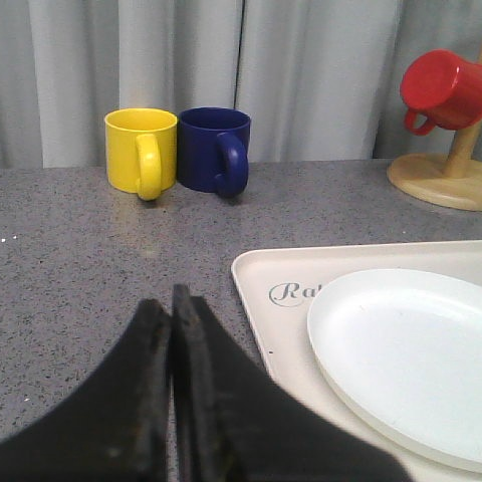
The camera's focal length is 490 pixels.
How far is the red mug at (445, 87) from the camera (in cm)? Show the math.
Actual span ≈ 8.7 cm
Opposite edges: (441, 49), (451, 129)
Apparent span = √((451 − 441)² + (129 − 49)²) = 81 px
Depth = focal length × actual span / apparent span = 490 × 8.7 / 81 = 52.6 cm
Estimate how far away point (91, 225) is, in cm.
53.0
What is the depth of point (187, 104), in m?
0.65
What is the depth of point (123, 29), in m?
0.58
